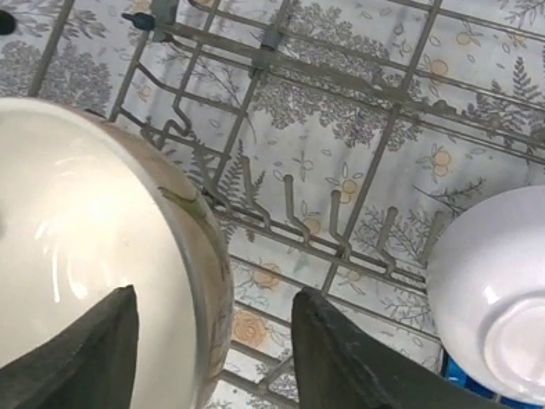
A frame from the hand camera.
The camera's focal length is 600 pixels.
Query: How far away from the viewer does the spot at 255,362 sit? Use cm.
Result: 40.3 cm
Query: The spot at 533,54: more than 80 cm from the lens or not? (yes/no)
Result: no
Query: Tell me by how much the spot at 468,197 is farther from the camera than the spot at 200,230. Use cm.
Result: 24.2 cm
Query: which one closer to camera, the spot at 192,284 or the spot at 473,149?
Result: the spot at 192,284
